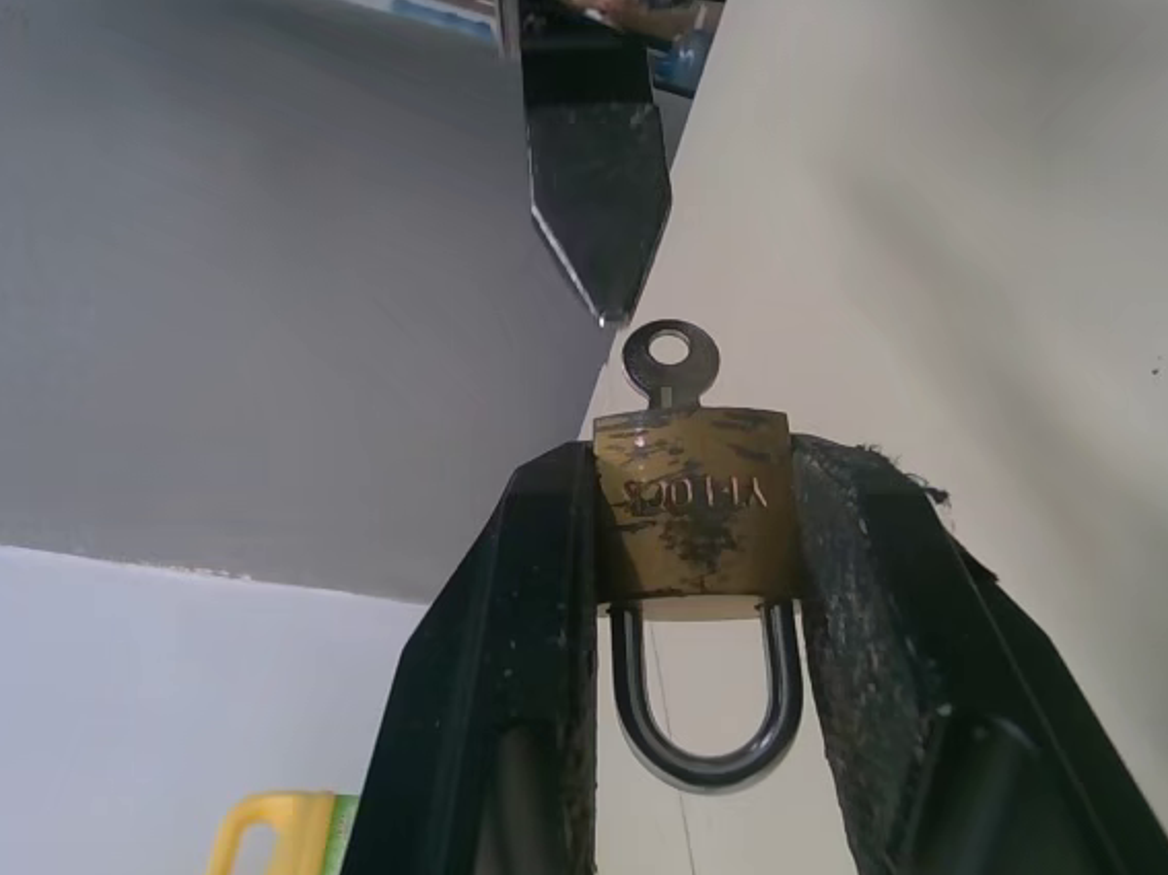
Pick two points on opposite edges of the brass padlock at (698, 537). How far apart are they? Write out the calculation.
Actual size: about 5.7 cm
Edge pixels: (693, 327), (706, 790)
Size in pixels = sqrt((706 - 693)^2 + (790 - 327)^2) = 463 px
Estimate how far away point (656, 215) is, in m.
0.131
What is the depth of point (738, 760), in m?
0.087
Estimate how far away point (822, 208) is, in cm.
30.6
